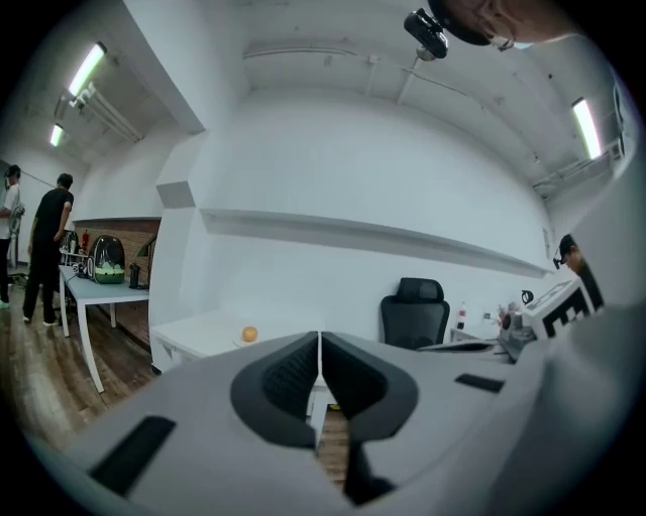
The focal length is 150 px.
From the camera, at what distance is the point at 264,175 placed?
966 mm

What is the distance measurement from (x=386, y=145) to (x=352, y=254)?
3.105 ft

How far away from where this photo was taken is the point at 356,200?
0.967 meters

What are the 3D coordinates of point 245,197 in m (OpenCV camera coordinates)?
(-0.534, -0.423, 0.945)

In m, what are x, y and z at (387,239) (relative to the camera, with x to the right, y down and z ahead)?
(0.493, -0.144, 1.117)

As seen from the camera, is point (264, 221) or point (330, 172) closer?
point (330, 172)

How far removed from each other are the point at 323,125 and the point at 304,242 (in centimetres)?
100.5

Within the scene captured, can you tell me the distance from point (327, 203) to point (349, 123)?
823 millimetres

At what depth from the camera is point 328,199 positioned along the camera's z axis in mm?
961

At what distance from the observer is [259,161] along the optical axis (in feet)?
3.207

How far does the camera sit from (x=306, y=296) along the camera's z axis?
104.3cm

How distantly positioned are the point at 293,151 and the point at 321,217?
576 millimetres

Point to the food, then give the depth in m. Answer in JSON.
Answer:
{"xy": [249, 335], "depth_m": 0.601}

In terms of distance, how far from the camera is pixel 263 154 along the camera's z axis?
3.231 feet

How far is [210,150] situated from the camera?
0.874m

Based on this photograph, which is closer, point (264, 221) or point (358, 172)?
point (358, 172)

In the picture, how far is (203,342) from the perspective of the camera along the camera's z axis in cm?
48.7

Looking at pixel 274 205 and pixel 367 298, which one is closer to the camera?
pixel 274 205
